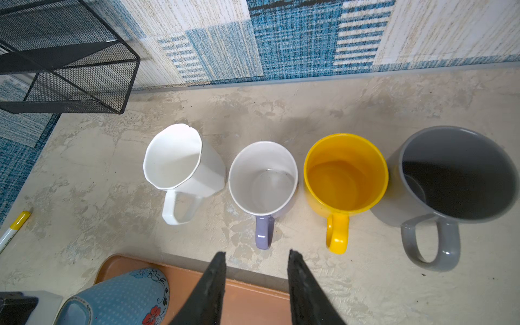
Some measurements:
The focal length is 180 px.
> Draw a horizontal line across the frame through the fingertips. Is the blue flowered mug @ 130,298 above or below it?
below
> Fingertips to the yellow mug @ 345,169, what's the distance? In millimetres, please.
219 millimetres
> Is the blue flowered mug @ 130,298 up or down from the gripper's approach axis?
down
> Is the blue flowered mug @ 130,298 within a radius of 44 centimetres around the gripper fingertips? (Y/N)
Y
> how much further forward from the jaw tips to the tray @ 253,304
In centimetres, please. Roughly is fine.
8 centimetres
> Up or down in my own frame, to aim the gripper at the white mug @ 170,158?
down
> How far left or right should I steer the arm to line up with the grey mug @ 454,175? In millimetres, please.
right by 211 millimetres
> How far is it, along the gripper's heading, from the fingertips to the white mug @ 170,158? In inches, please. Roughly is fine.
7 inches
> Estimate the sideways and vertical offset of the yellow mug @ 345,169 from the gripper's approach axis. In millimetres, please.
right by 132 millimetres, down by 44 millimetres
